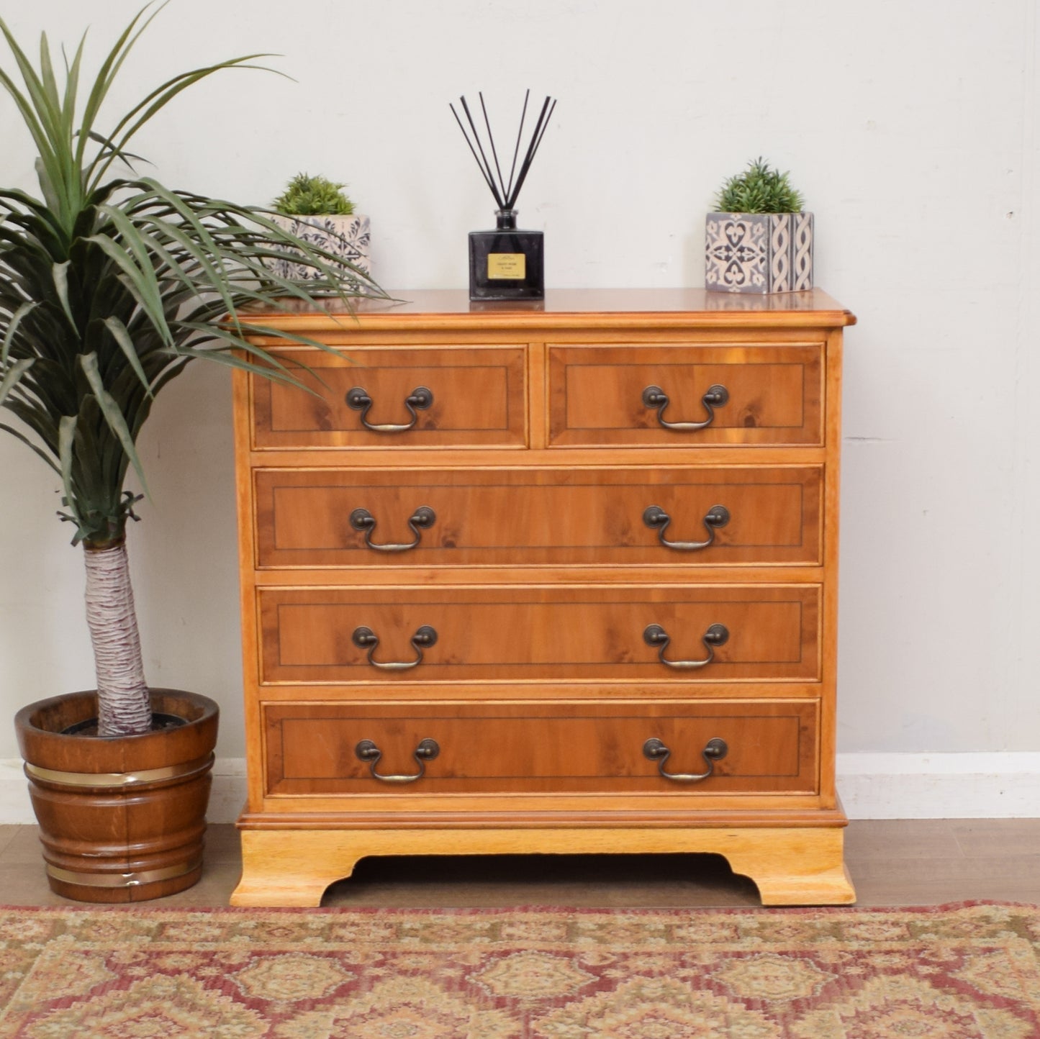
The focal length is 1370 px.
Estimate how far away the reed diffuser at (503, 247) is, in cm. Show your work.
Edge pixels: (526, 90), (526, 301)
Physical size ≈ 36.1 cm
Apparent size = 301 - 90 = 211 px
Distance = focal length × physical size / apparent size = 1370 × 36.1 / 211 = 234.4 cm
